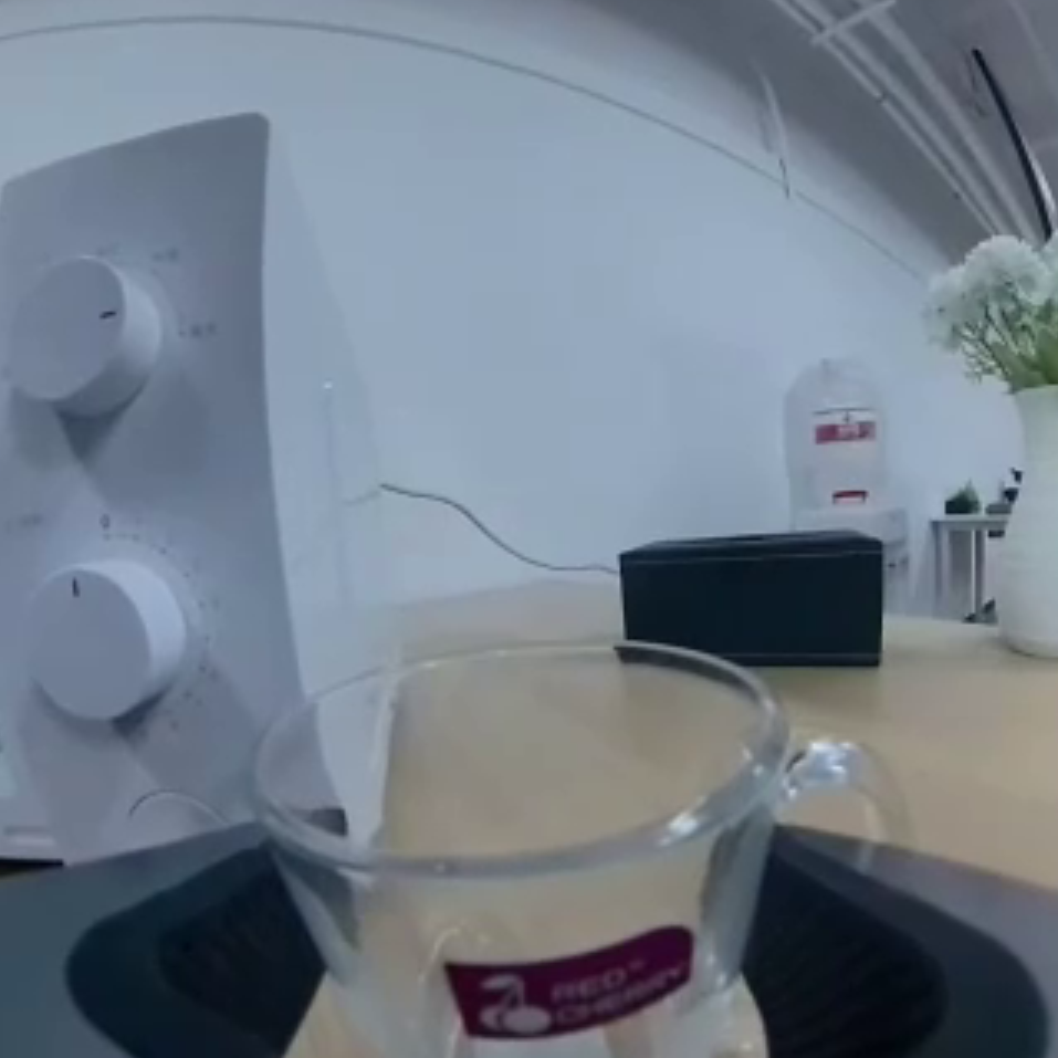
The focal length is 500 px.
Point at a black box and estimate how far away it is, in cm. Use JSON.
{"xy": [800, 598], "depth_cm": 34.9}
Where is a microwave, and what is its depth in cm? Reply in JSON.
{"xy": [107, 509], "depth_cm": 10.5}
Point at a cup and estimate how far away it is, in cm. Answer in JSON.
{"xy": [505, 880], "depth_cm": 5.0}
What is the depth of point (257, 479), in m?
0.114
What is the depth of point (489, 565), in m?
1.060
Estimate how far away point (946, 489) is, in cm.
233.3
